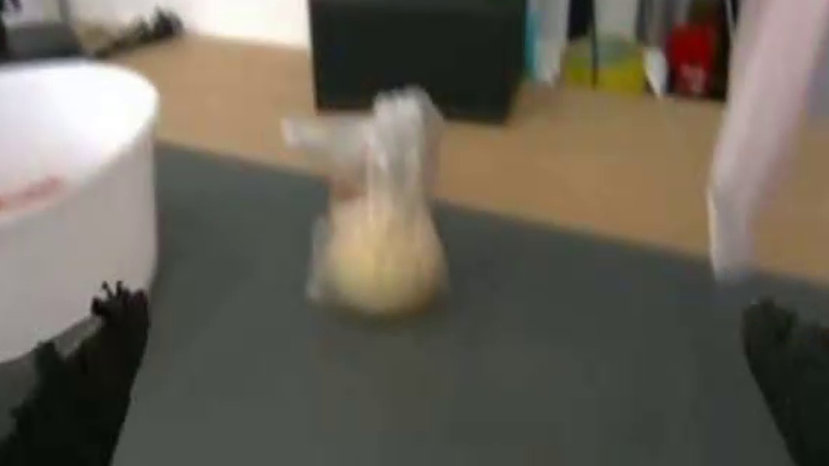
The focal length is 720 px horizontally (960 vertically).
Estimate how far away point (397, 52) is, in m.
0.67
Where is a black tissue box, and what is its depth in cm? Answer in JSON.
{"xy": [444, 38], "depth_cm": 65.2}
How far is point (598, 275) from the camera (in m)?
0.48
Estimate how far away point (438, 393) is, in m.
0.41
